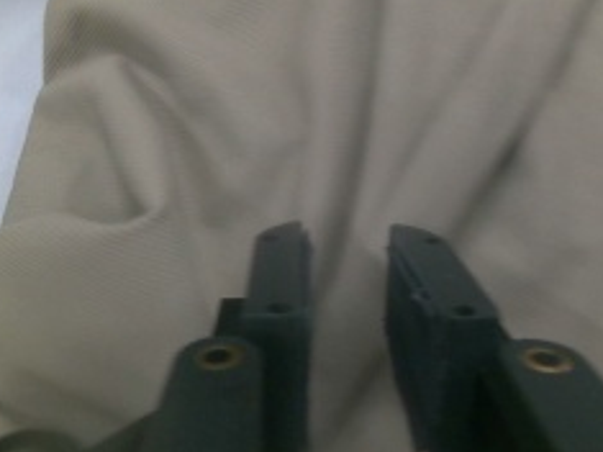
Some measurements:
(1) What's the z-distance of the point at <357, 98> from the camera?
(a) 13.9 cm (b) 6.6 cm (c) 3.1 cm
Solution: (a) 13.9 cm
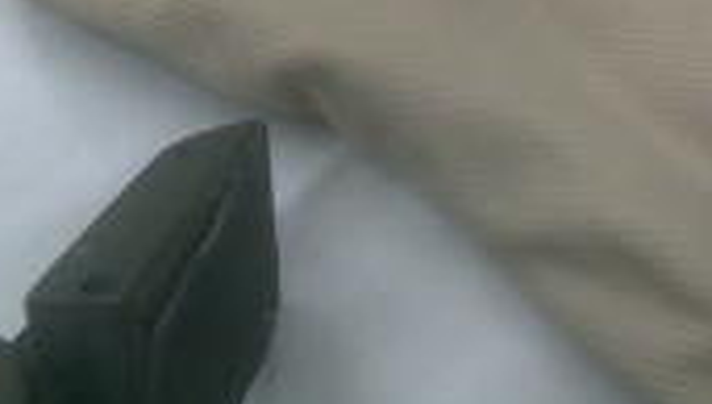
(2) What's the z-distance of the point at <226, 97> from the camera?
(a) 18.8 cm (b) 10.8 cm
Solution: (b) 10.8 cm
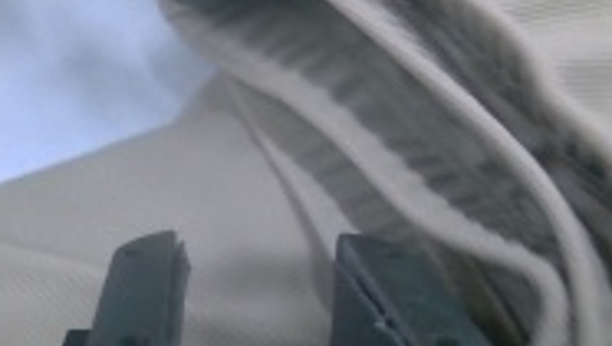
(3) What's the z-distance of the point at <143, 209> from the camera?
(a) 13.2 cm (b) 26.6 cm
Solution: (a) 13.2 cm
